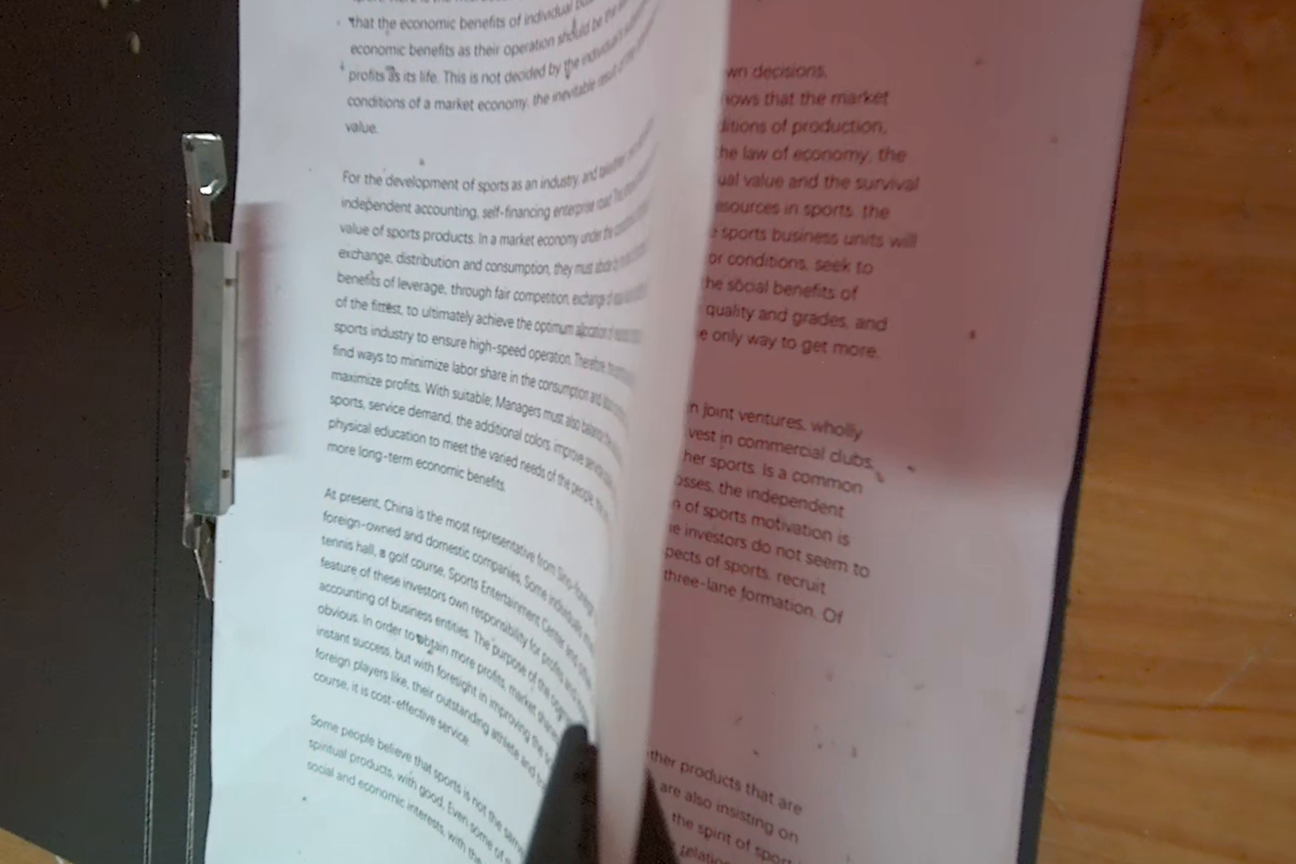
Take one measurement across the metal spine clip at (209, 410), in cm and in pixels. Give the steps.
Actual size ≈ 13.4 cm
Edge pixels: (209, 134), (210, 597)
Size in the image = sqrt((210 - 209)^2 + (597 - 134)^2) = 463 px
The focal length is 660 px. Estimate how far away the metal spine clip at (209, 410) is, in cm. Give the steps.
Depth = focal length * actual size / size in the image = 660 * 13.4 / 463 = 19.1 cm
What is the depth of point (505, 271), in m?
0.170
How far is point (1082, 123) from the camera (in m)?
0.128
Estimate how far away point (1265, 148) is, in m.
0.121
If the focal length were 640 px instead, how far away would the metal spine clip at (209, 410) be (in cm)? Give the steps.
Depth = focal length * actual size / size in the image = 640 * 13.4 / 463 = 18.5 cm
